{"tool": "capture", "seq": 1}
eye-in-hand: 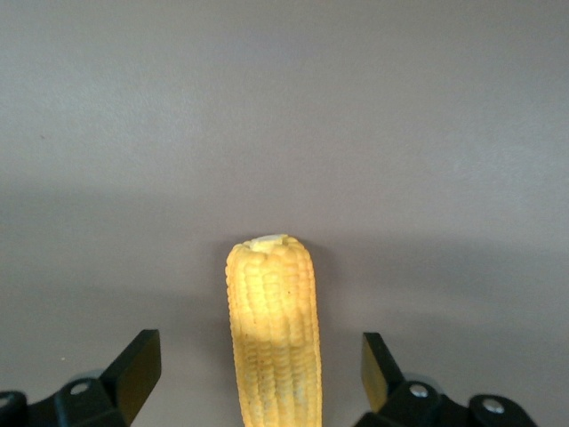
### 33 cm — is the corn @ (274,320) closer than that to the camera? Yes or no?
Yes.

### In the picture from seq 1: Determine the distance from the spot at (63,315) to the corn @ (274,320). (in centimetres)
Around 15 cm.

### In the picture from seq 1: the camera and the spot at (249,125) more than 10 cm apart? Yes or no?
Yes.

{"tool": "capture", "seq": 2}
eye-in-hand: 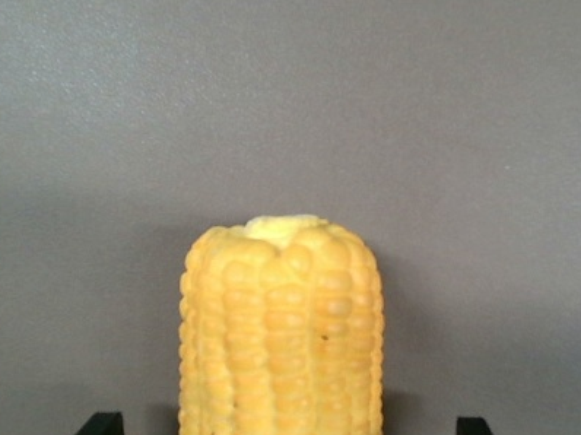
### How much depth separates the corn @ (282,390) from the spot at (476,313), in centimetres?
Around 4 cm.

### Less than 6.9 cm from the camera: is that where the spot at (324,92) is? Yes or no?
No.

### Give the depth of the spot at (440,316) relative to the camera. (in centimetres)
Around 16 cm.

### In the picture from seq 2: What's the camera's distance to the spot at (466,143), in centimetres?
Around 16 cm.

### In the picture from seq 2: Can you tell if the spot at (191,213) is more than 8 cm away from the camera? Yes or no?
Yes.

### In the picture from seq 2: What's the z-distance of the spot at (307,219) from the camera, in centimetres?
Around 14 cm.

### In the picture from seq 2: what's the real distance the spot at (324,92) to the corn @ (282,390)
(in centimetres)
Around 8 cm.

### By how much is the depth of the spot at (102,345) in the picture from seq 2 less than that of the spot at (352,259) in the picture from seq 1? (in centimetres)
5 cm.

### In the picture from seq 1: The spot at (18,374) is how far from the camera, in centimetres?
Around 23 cm.

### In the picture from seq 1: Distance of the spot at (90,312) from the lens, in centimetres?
Around 22 cm.

